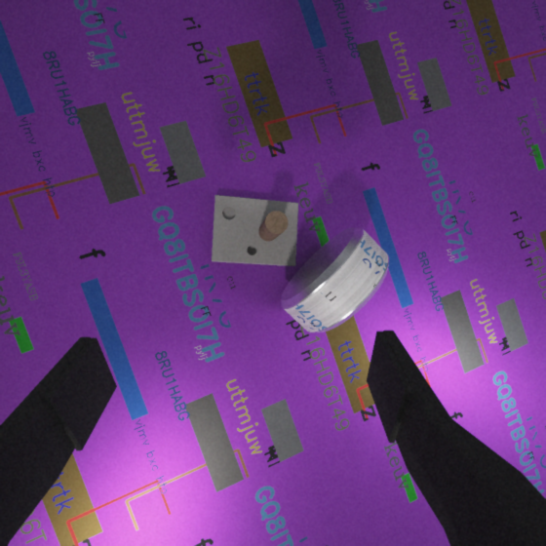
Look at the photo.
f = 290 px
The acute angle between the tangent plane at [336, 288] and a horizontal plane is 17 deg.
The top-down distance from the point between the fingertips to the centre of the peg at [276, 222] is 3 inches.
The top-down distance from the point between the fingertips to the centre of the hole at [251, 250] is 2 inches.
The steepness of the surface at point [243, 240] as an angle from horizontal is 0 deg.
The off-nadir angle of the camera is 10 deg.
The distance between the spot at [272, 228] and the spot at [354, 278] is 3 inches.
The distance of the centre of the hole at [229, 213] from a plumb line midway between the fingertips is 3 inches.
